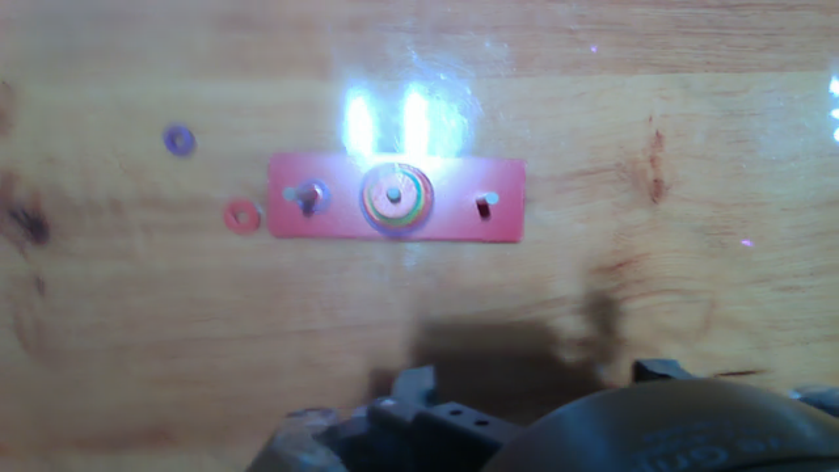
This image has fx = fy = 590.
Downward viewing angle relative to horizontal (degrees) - 89 deg
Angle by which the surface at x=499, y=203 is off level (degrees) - 1 deg
